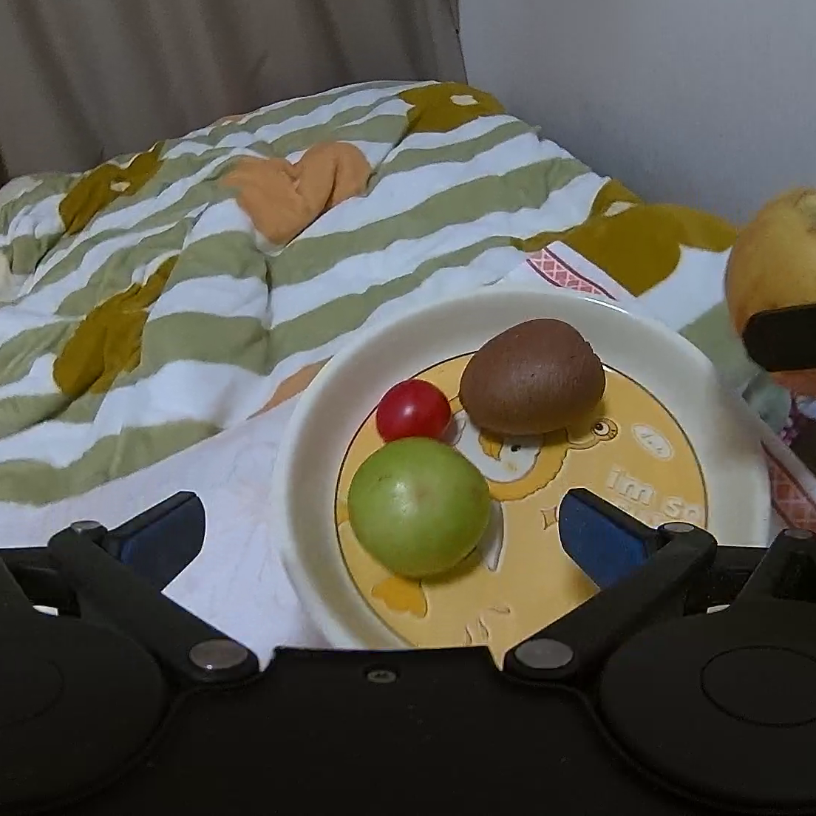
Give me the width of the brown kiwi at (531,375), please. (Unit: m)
Approximately 0.065 metres.
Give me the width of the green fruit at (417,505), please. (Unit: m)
Approximately 0.051 metres.
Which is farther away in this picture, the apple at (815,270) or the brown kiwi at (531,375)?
The brown kiwi.
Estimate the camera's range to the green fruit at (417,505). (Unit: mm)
Approximately 182 millimetres.
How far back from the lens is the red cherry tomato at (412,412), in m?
Approximately 0.234 metres.
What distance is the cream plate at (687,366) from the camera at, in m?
Approximately 0.228 metres.
